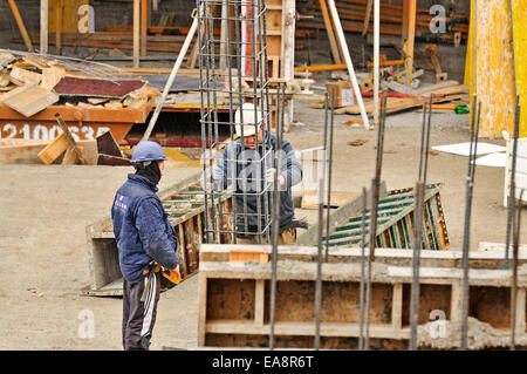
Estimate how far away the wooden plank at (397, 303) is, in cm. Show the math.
Opposite edges: (397, 283), (396, 328)
True size ≈ 26.8 cm
Apparent size = √((397 − 396)² + (328 − 283)²) = 45 px
Focal length ≈ 1750 px
Distance = focal length × true size / apparent size = 1750 × 26.8 / 45 = 1042.2 cm
